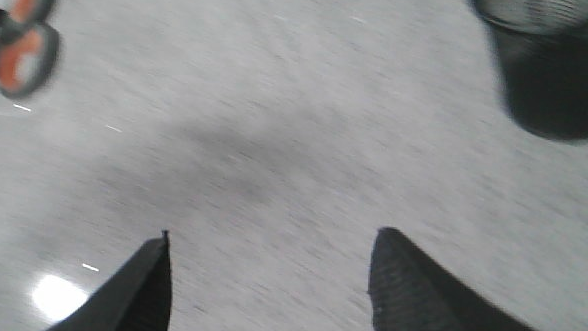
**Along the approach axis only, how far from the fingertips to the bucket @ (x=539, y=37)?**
147 millimeters in the pointing direction.

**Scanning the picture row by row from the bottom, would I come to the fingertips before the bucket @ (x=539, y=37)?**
Yes.

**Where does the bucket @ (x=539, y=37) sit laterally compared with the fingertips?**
Maybe 135 millimeters to the right.

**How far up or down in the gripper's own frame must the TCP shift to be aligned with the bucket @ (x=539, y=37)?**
It's 31 millimeters up in the gripper's frame.

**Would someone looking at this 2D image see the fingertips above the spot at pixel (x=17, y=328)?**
Yes.

